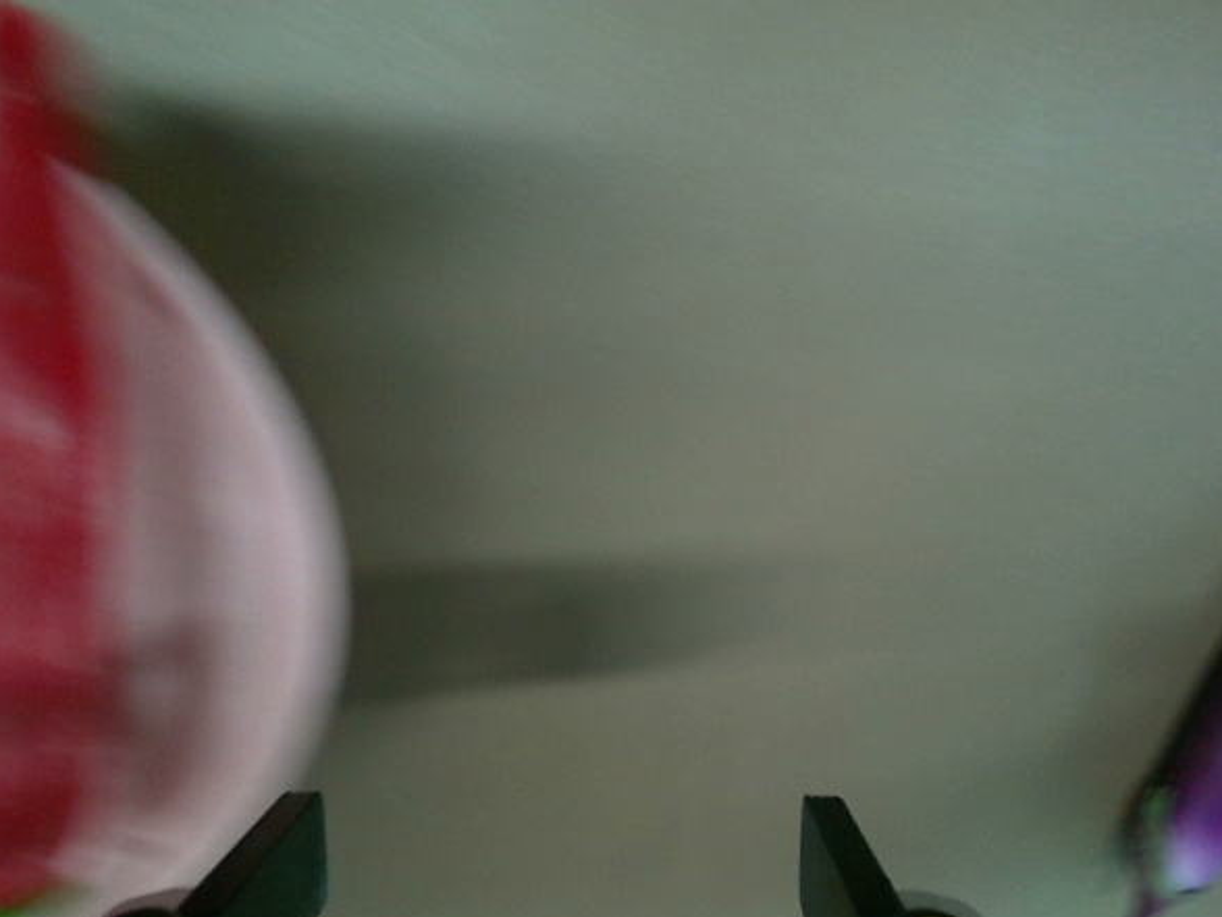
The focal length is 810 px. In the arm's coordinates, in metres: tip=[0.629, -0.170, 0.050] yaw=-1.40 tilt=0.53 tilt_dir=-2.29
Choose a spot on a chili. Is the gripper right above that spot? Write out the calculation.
Chili: at (19, 604)
Where the gripper would land: (499, 646)
Offset right in the image ≈ -0.087 m
Offset up in the image ≈ 0.055 m
Image right, in the arm's axes = (cos(yaw), sin(yaw)) = (cos(-1.40), sin(-1.40)) = (0.170, -0.985)
Image up, in the arm's axes = (-sin(yaw), cos(yaw)) = (0.985, 0.170)
Move = offset right · image right + offset up · image up = -0.087 · (0.170, -0.985) + 0.055 · (0.985, 0.170) = (0.039, 0.095) m
Goal = tip + move = (0.629, -0.170) + (0.039, 0.095) = (0.668, -0.075) m
Length of the move = √(0.039² + 0.095²) = 0.103 m
Lined up (within 0.02 m)? 0.103 ≥ 0.02, so no
